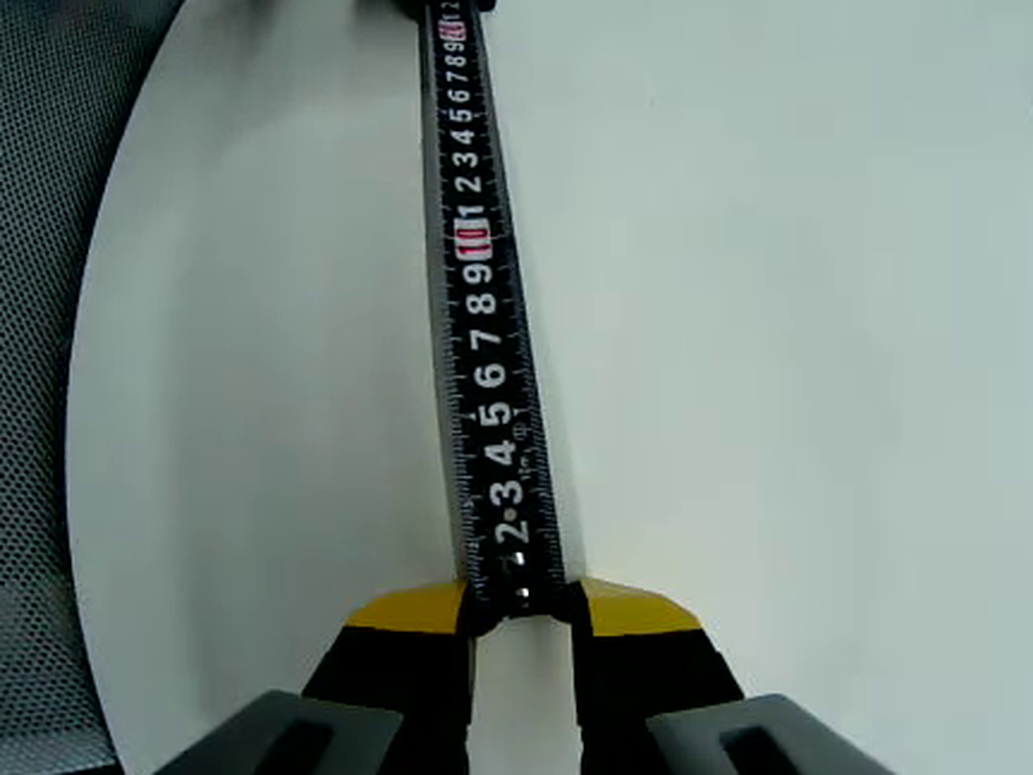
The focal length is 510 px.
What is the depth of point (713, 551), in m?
0.125
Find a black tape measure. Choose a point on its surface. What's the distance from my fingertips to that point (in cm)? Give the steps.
Where the fingertips would meet: at (523, 576), depth ≈ 12.5 cm
Black tape measure: at (486, 379), depth ≈ 12.4 cm
Ahead = object depth - fingertip depth = 12.4 - 12.5 = -0.1 cm
Right of the fingertips ≈ -0.9 cm
Down from the fingertips ≈ -5.3 cm
Straight-line distance = sqrt(ahead^2 + right^2 + down^2) = sqrt((-0.1)^2 + (-0.9)^2 + (-5.3)^2) = 5.4 cm
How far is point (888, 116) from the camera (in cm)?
17.0
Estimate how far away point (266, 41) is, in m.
0.192
